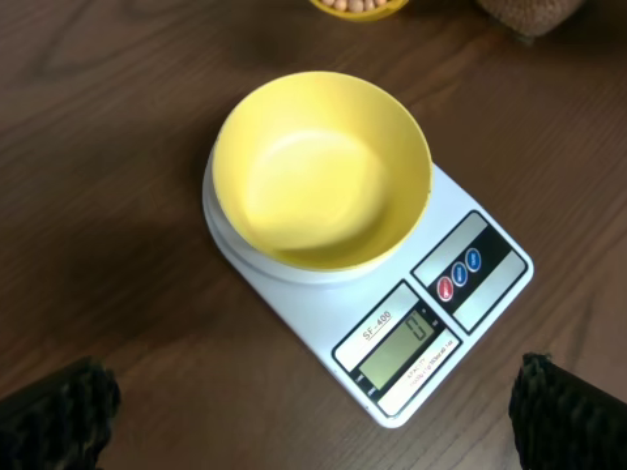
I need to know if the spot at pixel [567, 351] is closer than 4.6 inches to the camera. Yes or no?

no

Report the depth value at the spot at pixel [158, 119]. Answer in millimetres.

330 millimetres

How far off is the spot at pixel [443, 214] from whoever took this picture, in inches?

11.6 inches

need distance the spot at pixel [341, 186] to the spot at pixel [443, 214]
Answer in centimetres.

7.5 centimetres

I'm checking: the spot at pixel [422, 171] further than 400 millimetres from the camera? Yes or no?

no

